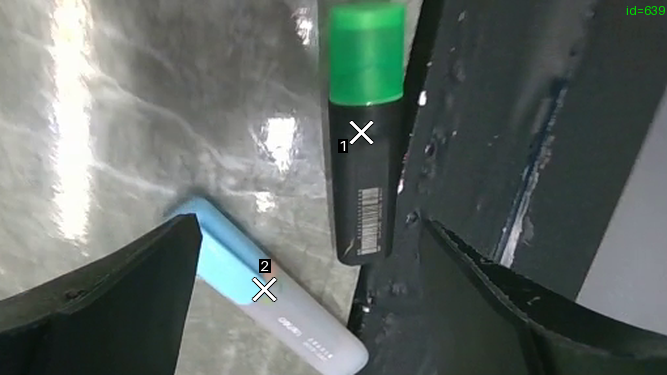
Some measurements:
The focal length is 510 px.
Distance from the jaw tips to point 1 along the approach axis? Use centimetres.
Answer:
4.4
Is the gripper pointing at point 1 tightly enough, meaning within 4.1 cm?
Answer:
Yes.
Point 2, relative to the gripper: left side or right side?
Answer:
left
